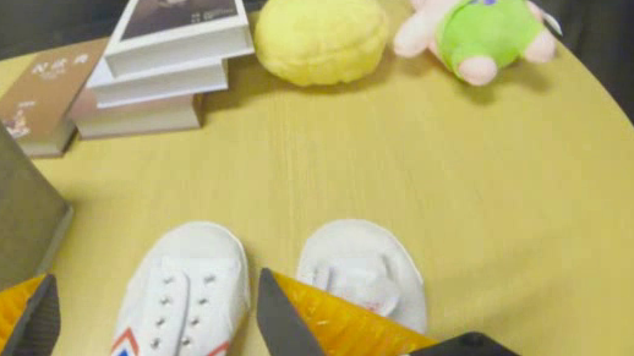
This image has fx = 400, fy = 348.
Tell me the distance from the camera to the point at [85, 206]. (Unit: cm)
38 cm
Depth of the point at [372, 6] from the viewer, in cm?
45 cm
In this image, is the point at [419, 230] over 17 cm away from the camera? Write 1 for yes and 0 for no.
1
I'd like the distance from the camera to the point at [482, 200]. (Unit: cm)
35 cm
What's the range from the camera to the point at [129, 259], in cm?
33 cm
